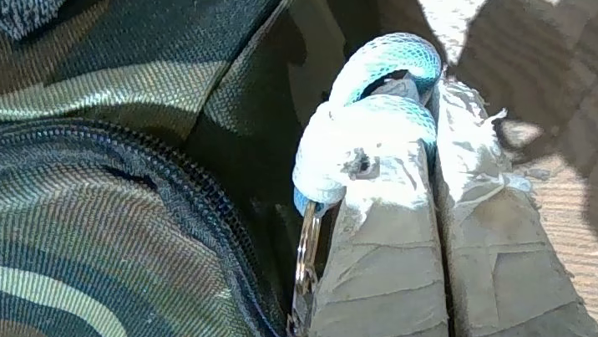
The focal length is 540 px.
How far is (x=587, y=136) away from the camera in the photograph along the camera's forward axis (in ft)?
0.869

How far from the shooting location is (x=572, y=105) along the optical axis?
0.854 feet

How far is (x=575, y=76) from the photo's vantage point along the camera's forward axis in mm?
253

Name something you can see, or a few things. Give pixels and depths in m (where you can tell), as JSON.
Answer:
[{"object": "zipper", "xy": [174, 178], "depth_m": 0.129}, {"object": "metal ring", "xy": [307, 260]}]

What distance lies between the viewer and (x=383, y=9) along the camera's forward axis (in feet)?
0.895

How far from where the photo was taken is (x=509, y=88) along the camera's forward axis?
0.268m

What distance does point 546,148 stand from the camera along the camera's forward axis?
10.87 inches

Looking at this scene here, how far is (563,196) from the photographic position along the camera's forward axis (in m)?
0.283

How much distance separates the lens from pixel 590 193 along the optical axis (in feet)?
0.909

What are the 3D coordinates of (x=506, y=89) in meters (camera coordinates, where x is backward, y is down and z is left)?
(-0.269, -0.041, -0.109)
